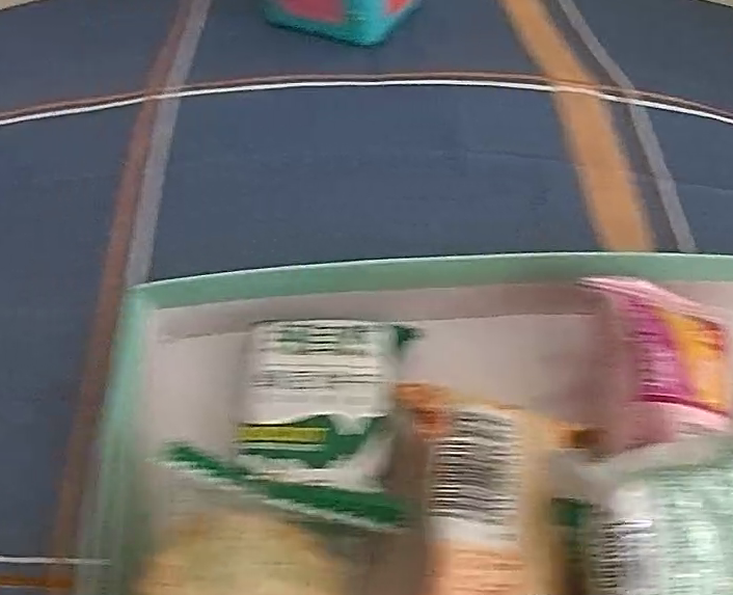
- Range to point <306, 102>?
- About 29.6 centimeters.
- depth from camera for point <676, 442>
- About 15.1 centimeters.
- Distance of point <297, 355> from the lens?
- About 18.8 centimeters.
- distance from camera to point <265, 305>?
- About 21.0 centimeters.
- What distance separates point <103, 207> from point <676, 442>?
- About 23.1 centimeters.
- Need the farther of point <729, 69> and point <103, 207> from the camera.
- Point <729, 69>.
